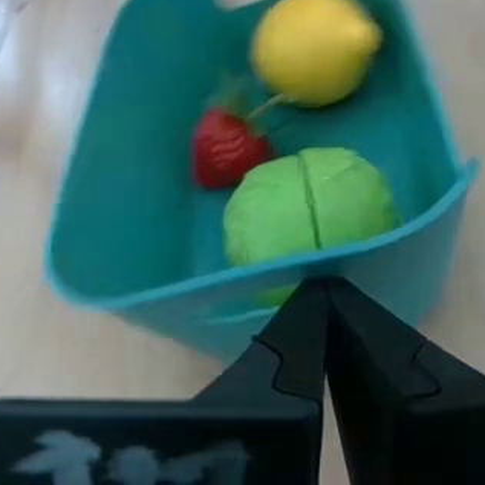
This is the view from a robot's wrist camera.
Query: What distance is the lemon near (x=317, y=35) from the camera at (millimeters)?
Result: 175 mm
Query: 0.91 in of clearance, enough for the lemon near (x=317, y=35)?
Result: no
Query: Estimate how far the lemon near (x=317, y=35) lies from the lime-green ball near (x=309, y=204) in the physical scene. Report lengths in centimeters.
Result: 7.5 cm
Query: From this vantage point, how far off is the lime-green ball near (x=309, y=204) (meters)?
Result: 0.132 m
